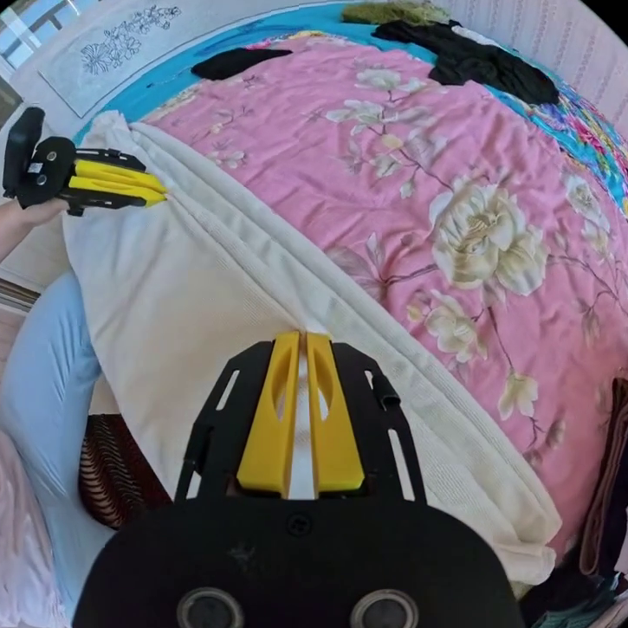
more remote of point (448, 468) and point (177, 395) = point (177, 395)
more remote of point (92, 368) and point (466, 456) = point (92, 368)
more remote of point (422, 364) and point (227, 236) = point (227, 236)
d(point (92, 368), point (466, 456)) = 521 millimeters
